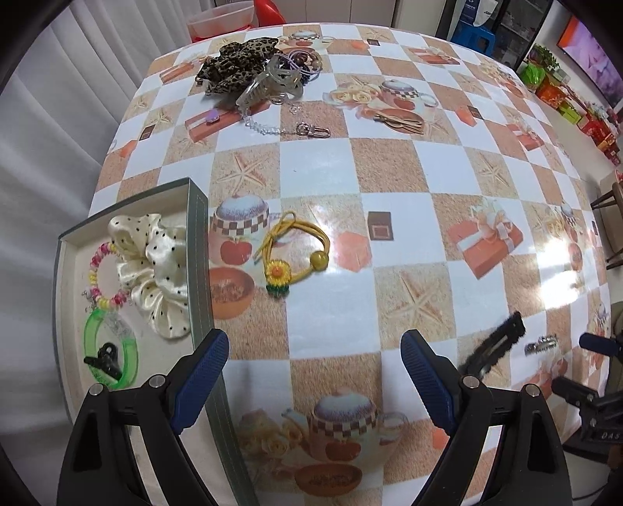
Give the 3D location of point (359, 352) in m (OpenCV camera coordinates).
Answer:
(0.034, 0.062, 0.166)

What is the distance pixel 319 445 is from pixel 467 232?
21.9 centimetres

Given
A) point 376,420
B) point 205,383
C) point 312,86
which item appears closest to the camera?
point 205,383

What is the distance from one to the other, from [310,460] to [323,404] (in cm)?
5.3

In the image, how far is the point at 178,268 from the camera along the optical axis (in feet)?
0.491

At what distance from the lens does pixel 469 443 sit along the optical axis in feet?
0.135

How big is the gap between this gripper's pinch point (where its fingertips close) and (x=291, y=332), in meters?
0.044

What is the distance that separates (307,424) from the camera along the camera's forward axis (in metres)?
0.152

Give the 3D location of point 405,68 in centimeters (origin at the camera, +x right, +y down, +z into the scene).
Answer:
(13.5, -29.0, 24.4)

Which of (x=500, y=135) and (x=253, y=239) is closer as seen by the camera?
(x=253, y=239)

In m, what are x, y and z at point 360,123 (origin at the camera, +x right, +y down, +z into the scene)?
(0.048, -0.147, 0.213)

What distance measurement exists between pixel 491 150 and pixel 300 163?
0.237 m

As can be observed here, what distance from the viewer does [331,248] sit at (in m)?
0.183

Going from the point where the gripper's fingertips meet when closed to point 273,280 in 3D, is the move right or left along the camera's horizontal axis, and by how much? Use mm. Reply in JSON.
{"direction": "left", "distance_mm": 28}

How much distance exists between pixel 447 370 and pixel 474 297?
12.9 cm

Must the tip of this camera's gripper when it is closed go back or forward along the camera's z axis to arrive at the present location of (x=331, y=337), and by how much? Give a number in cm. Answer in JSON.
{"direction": "forward", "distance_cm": 3.8}

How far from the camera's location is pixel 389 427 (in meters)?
0.149

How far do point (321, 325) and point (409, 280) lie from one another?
0.076m

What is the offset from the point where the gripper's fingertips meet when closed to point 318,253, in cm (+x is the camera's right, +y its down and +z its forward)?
(0.4, -4.4, 4.7)

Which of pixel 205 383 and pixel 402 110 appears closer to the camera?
pixel 205 383

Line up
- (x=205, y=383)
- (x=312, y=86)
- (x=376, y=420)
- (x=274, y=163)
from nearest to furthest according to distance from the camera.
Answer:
(x=205, y=383), (x=376, y=420), (x=274, y=163), (x=312, y=86)

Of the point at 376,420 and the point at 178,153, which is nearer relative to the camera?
the point at 376,420

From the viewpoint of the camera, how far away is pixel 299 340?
0.553ft

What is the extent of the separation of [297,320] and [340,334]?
3.3 cm

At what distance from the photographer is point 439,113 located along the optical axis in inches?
8.67

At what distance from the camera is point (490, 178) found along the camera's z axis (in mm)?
199

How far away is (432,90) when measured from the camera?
0.762ft
